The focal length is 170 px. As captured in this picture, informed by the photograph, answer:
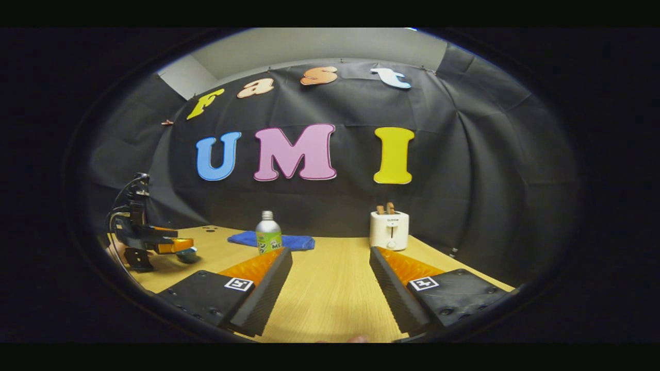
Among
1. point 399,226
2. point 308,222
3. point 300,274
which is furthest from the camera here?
point 308,222

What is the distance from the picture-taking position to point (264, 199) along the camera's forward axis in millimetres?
646

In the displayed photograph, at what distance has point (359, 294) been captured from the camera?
240 mm

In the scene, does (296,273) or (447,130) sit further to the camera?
(447,130)

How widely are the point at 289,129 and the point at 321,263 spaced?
0.58m

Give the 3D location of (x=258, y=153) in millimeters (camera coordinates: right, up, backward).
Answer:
(-309, 178, -633)

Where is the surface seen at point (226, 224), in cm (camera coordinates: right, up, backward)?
(-51.9, -19.8, -67.4)

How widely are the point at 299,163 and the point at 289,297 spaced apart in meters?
0.53

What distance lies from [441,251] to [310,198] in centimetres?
67.8

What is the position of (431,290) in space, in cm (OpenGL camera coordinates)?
(5.6, -6.3, -6.0)

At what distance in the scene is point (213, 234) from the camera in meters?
0.56

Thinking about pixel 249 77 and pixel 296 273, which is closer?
pixel 296 273

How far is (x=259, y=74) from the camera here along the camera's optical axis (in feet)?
2.10

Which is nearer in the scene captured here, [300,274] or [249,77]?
[300,274]

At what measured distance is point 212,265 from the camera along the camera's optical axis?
0.30 meters

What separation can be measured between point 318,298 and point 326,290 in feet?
0.10

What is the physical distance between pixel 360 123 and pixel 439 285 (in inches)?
25.68

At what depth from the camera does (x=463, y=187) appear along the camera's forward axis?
1.886 ft

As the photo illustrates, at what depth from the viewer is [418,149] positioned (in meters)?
0.59

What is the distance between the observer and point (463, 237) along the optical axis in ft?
1.91

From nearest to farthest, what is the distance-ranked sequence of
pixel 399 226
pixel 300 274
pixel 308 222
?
pixel 300 274 < pixel 399 226 < pixel 308 222

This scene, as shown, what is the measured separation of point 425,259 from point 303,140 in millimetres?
635

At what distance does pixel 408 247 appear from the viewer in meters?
0.49
